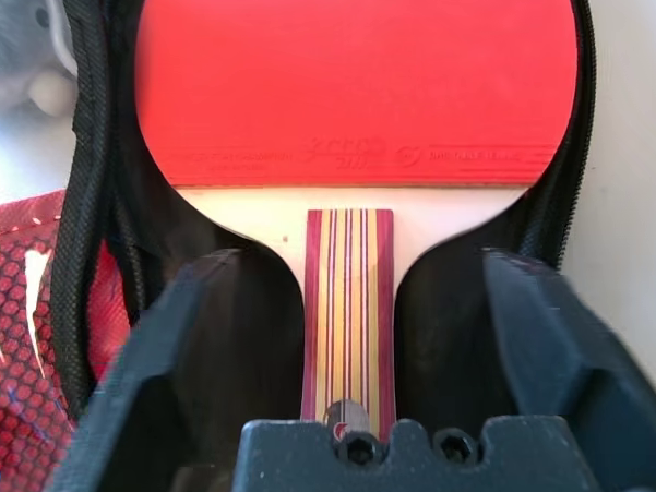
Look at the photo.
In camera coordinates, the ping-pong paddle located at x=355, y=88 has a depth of 12.6 cm.
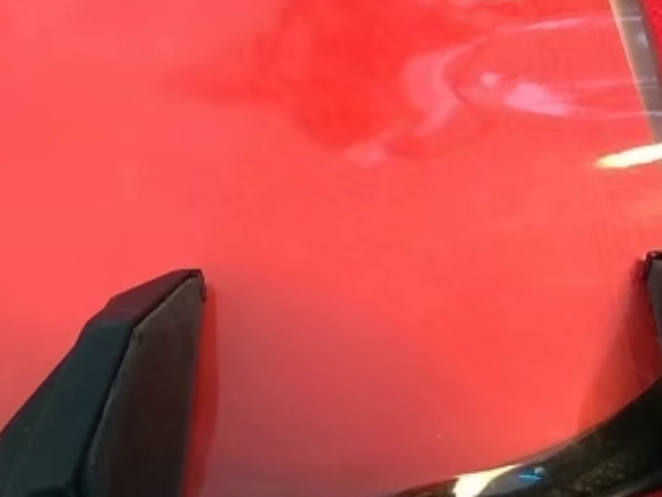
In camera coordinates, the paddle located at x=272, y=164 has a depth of 13.2 cm.
